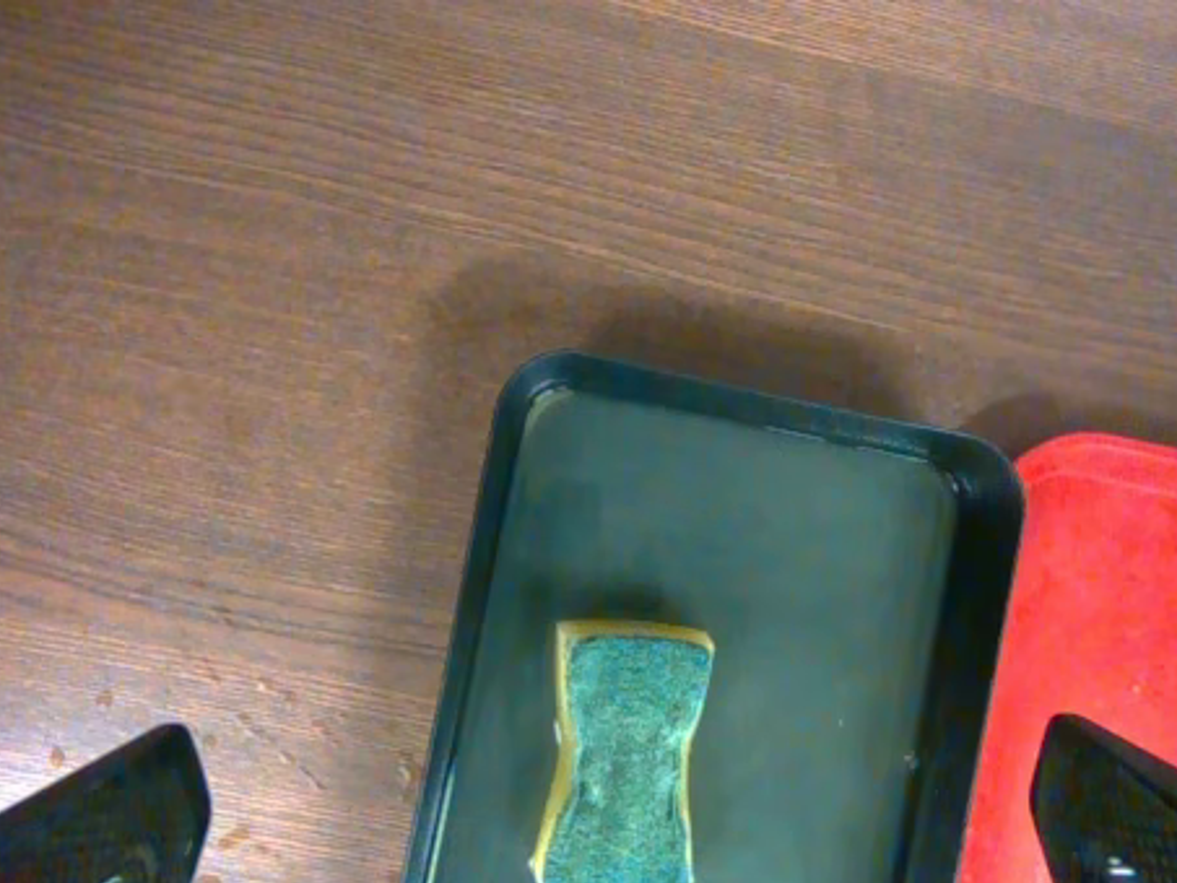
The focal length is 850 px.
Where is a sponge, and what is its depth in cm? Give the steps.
Location: (632, 666)
Opposite edges: (559, 756), (688, 768)
Span in the image = sqrt((688 - 559)^2 + (768 - 756)^2) = 130 px
True span: about 4.6 cm
Distance from the camera = focal length * true span / span in the image = 850 * 4.6 / 130 = 30.1 cm
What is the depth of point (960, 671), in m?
0.316
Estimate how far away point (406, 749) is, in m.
0.318
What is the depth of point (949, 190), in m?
0.347
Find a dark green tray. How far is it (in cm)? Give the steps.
Location: (783, 523)
Opposite edges: (453, 637), (978, 742)
Span in the image = sqrt((978 - 453)^2 + (742 - 637)^2) = 535 px
True span: about 19.2 cm
Distance from the camera = focal length * true span / span in the image = 850 * 19.2 / 535 = 30.5 cm
